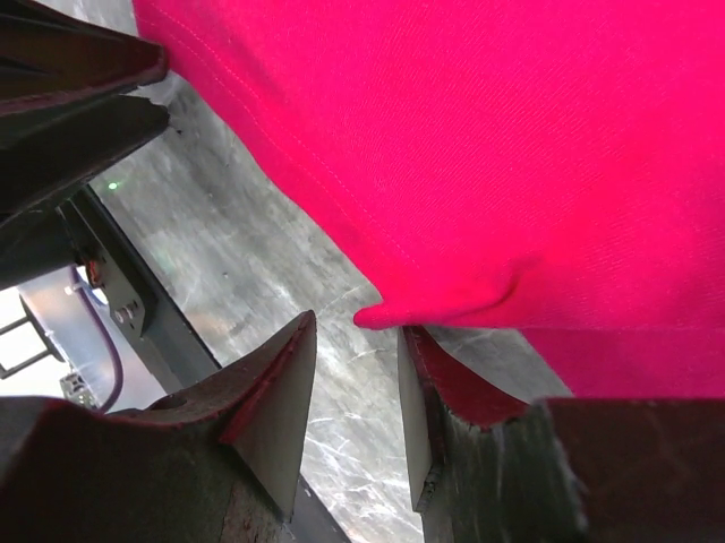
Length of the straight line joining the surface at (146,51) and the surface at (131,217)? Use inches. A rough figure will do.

~6 in

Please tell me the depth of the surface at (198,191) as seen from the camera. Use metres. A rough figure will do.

About 0.21 m.

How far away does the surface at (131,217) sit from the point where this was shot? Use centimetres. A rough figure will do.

It's about 28 cm away.

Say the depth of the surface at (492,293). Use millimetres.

Maybe 109 mm.

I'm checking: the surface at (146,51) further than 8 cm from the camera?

Yes

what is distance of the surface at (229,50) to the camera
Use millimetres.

Maybe 144 mm.

